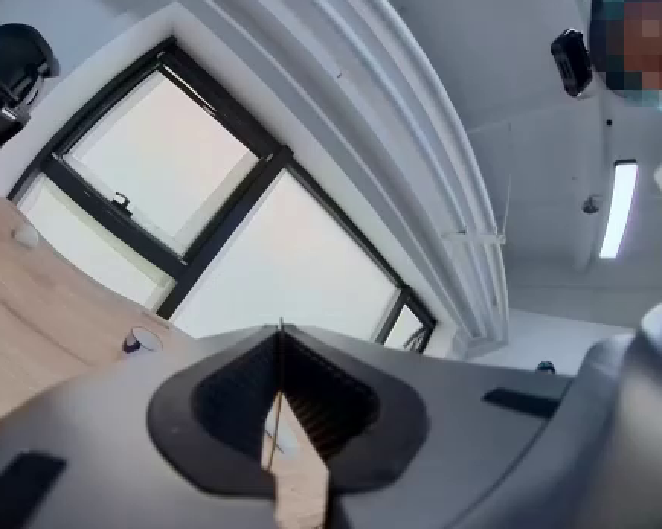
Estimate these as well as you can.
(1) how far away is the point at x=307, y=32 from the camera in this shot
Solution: 0.6 m.
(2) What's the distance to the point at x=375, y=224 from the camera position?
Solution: 1.5 m.
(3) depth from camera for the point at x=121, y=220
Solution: 0.7 m.
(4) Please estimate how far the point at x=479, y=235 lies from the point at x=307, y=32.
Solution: 1.4 m.
